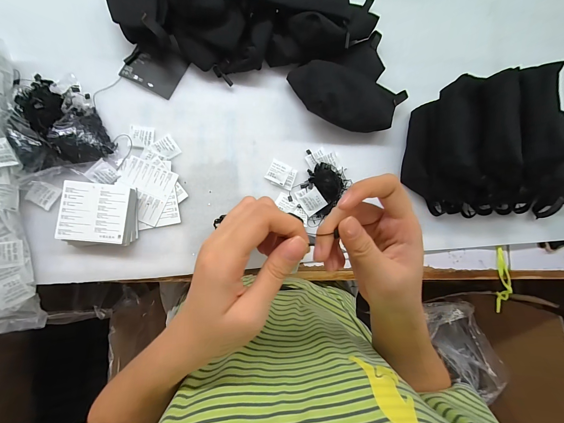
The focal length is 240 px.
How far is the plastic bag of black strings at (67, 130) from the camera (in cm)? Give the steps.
Endpoints: (3, 126), (105, 127)
Actual span ≈ 16.5 cm
Span in the image = √((105 − 3)² + (127 − 126)²) = 102 px
Distance from the camera = focal length × actual span ÷ span in the image = 240 × 16.5 ÷ 102 = 38.8 cm
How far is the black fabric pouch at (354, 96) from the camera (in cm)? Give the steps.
Endpoints: (287, 74), (392, 118)
Actual span ≈ 21.4 cm
Span in the image = √((392 − 287)² + (118 − 74)²) = 114 px
Distance from the camera = focal length × actual span ÷ span in the image = 240 × 21.4 ÷ 114 = 45.1 cm
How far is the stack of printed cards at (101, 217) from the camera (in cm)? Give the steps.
Endpoints: (58, 212), (137, 212)
Actual span ≈ 12.9 cm
Span in the image = 137 − 58 = 79 px
Distance from the camera = focal length × actual span ÷ span in the image = 240 × 12.9 ÷ 79 = 39.2 cm
